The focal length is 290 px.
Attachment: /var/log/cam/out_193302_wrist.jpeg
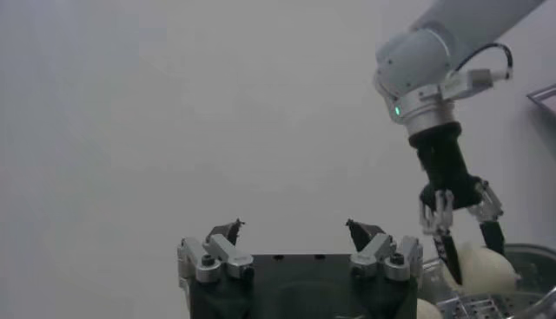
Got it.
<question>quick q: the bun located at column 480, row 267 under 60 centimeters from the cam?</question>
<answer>Yes.</answer>
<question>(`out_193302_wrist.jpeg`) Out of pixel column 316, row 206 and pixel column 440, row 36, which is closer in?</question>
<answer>Pixel column 440, row 36.</answer>
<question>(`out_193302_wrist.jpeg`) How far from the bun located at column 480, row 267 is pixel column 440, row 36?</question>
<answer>About 27.9 centimeters.</answer>
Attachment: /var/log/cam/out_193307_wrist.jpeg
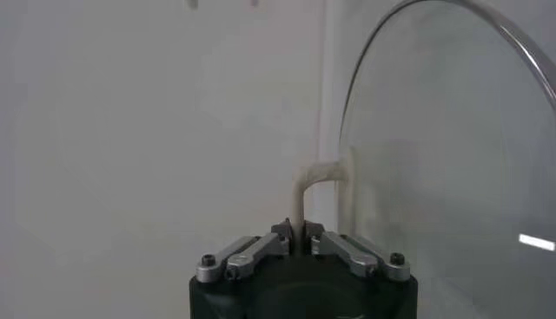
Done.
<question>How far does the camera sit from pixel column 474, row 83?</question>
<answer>About 17.0 centimeters.</answer>
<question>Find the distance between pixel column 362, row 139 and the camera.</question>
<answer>About 34.5 centimeters.</answer>
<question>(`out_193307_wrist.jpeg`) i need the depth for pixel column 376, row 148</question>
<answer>About 30.5 centimeters.</answer>
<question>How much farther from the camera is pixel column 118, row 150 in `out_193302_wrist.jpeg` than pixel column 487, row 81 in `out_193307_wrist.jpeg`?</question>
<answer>55.5 centimeters.</answer>
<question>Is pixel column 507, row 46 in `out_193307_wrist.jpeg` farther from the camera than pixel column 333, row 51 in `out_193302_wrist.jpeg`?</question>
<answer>No.</answer>
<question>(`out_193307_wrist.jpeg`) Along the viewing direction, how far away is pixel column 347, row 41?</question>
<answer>About 41.2 centimeters.</answer>
